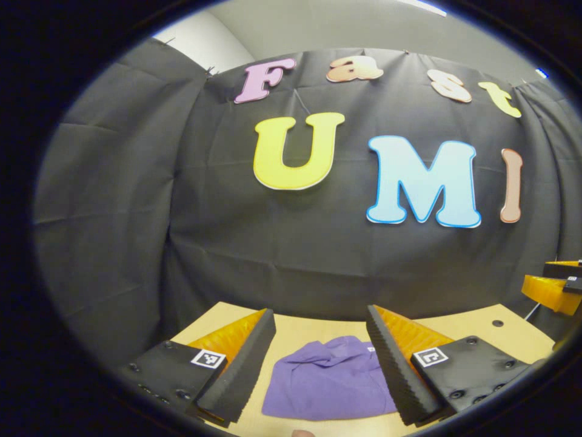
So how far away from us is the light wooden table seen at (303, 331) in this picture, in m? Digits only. 0.523
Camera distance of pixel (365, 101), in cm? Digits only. 62.1
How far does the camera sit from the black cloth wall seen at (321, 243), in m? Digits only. 0.637
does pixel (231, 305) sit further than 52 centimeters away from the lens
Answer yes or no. Yes
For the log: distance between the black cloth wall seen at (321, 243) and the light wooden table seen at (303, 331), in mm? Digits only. 342
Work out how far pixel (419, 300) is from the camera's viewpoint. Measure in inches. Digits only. 19.9
